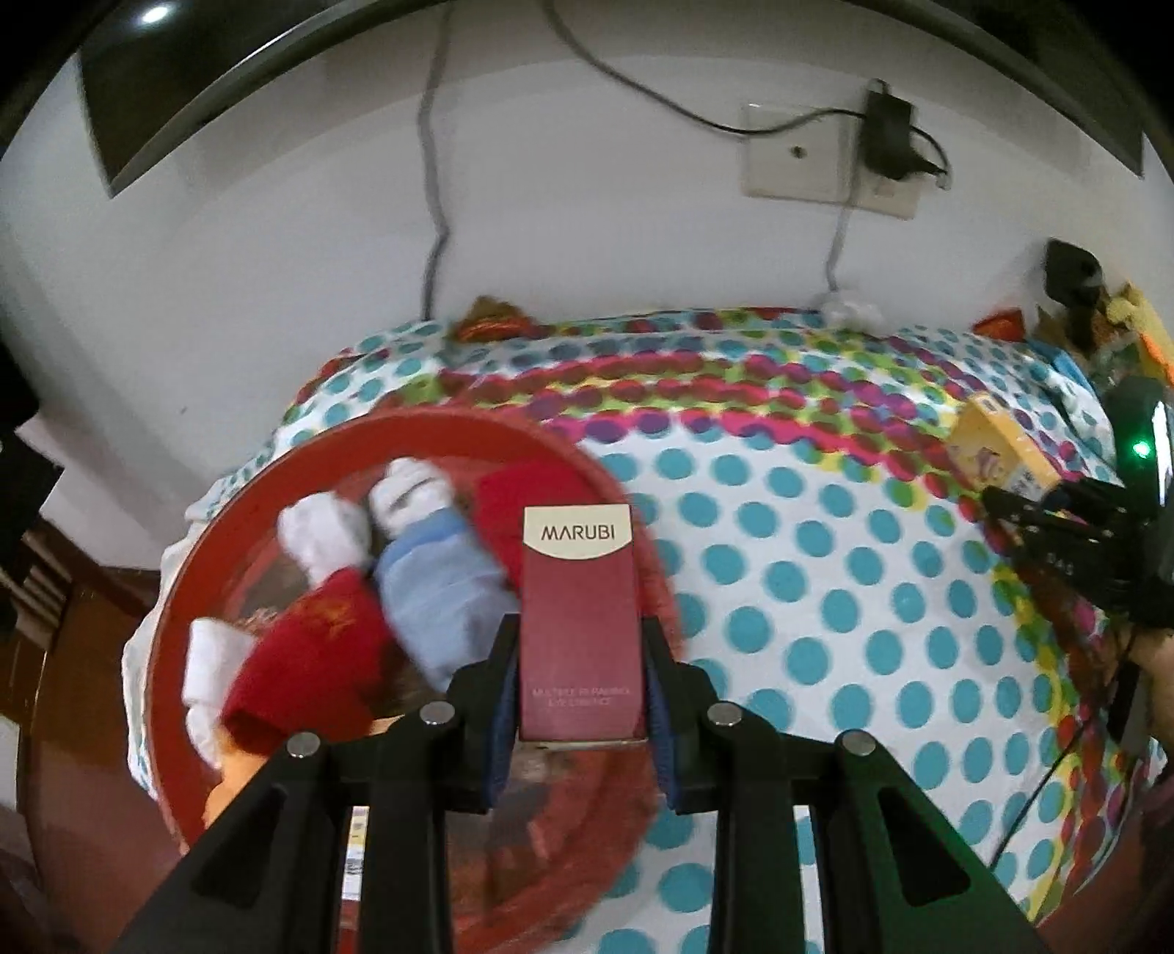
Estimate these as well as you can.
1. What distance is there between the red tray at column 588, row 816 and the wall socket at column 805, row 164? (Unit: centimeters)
approx 44.5 cm
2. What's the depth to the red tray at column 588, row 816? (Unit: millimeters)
Around 157 mm.
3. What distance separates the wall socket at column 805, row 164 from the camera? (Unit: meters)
0.244 m from the camera.
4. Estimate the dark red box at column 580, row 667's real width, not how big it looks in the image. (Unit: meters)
Something like 0.027 m.
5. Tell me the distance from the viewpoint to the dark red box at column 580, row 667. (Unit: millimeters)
The dark red box at column 580, row 667 sits about 97 mm away.
